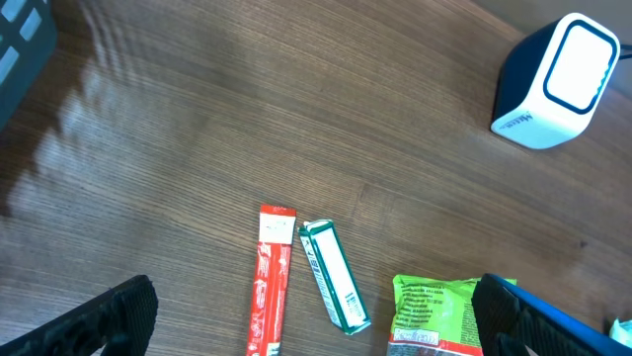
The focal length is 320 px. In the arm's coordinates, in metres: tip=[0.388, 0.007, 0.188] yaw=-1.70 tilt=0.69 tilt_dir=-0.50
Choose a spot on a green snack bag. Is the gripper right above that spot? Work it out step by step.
Green snack bag: at (433, 327)
Where the gripper would land: (250, 254)
Gap right in the image: about 0.173 m
Gap up in the image: about -0.068 m
Image right, in the arm's axes = (cos(yaw), sin(yaw)) = (cos(-1.70), sin(-1.70)) = (-0.129, -0.992)
Image up, in the arm's axes = (-sin(yaw), cos(yaw)) = (0.992, -0.129)
Move = gap right * image right + gap up * image up = 0.173 * (-0.129, -0.992) + (-0.068) * (0.992, -0.129) = (-0.090, -0.163) m
Goal = tip + move = (0.388, 0.007) + (-0.090, -0.163) = (0.298, -0.156) m
Length of the move = sqrt((-0.090)^2 + (-0.163)^2) = 0.186 m
Lined up (within 0.02 m)? 0.186 >= 0.02, so no
